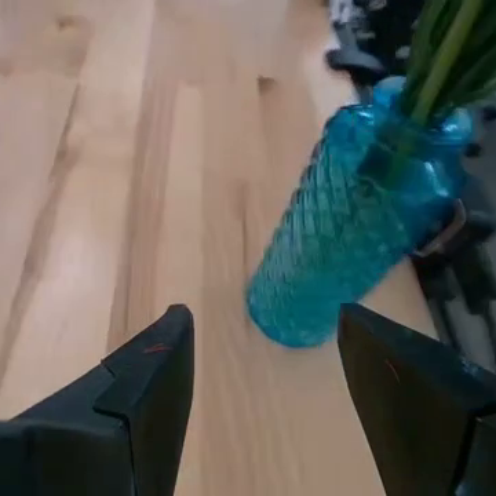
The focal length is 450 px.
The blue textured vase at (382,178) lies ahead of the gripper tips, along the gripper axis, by six centimetres.
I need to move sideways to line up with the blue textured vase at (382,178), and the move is five centimetres right.
